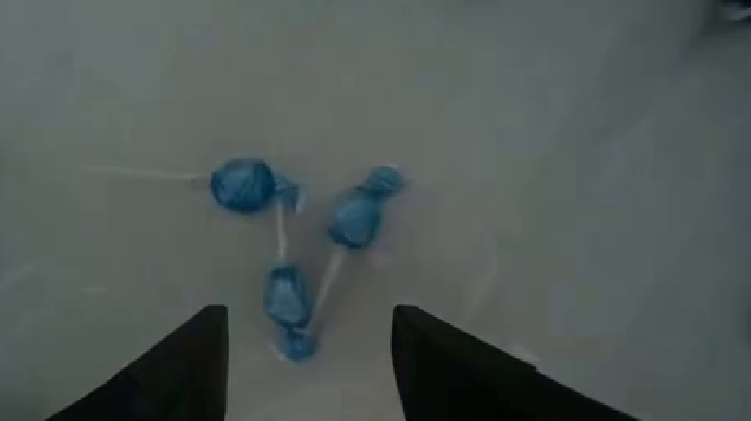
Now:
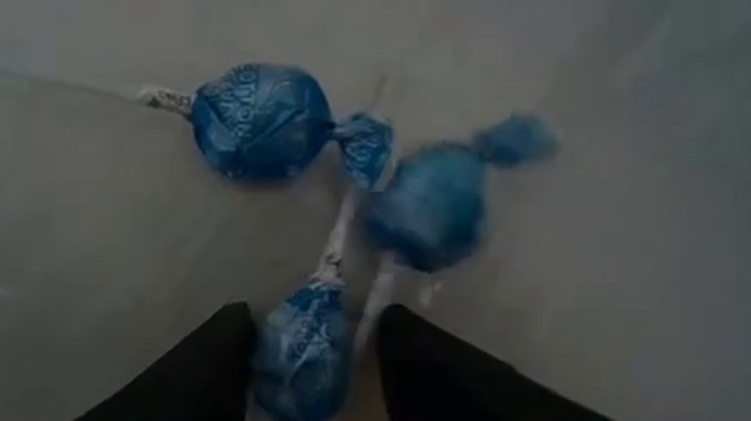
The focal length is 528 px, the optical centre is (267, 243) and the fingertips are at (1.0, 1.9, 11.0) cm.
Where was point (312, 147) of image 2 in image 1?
[265, 196]
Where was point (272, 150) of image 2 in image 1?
[247, 199]
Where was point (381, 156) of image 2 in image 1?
[296, 198]
